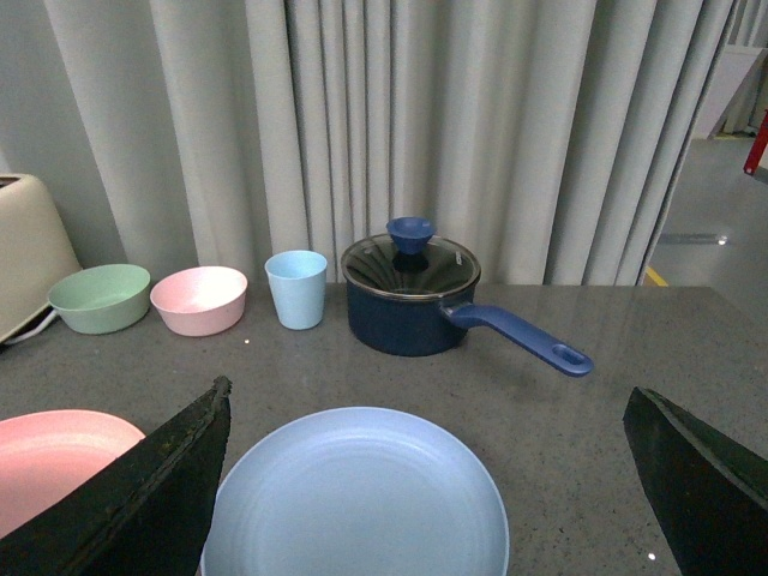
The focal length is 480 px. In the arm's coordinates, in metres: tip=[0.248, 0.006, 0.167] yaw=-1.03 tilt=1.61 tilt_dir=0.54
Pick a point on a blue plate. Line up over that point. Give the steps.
Blue plate: at (360, 492)
Spot straight below the gripper: below the image
Gap right in the image ~ -0.034 m
Gap up in the image ~ 0.199 m
Image right, in the arm's axes = (cos(yaw), sin(yaw)) = (cos(-1.03), sin(-1.03)) = (0.515, -0.857)
Image up, in the arm's axes = (-sin(yaw), cos(yaw)) = (0.857, 0.515)
Move = gap right * image right + gap up * image up = -0.034 * (0.515, -0.857) + 0.199 * (0.857, 0.515) = (0.153, 0.132) m
Goal = tip + move = (0.248, 0.006) + (0.153, 0.132) = (0.401, 0.138) m
Distance to move = sqrt(0.153**2 + 0.132**2) = 0.202 m
Lined up before moving (within 0.02 m)? 0.202 >= 0.02, so no
